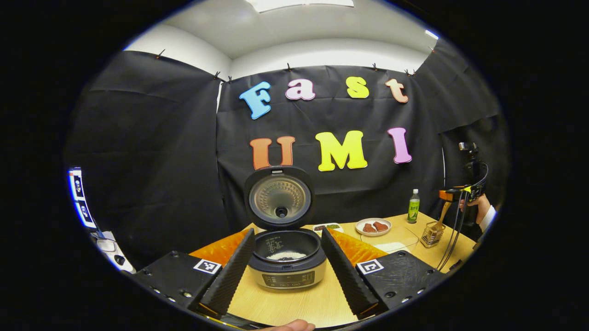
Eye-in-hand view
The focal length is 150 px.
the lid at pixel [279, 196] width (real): 209 mm
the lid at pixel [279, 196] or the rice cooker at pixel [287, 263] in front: the rice cooker
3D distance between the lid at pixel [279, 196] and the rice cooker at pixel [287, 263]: 228 mm
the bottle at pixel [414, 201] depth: 515 mm
